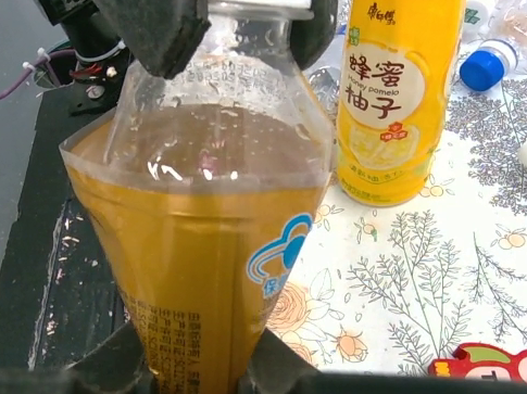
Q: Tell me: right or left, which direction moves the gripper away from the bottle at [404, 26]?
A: Left.
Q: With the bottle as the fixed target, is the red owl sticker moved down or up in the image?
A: Up.
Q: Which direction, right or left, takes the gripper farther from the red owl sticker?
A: Left.
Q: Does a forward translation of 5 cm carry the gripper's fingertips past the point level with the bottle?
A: Nope.
